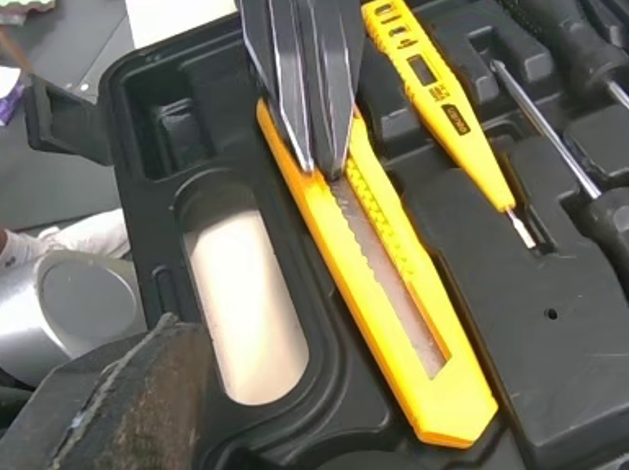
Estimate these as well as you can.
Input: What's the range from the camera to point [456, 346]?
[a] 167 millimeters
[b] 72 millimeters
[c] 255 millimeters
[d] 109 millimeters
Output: a
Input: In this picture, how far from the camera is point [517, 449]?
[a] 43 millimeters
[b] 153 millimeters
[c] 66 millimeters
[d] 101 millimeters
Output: b
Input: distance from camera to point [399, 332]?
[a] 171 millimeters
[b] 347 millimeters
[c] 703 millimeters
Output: a
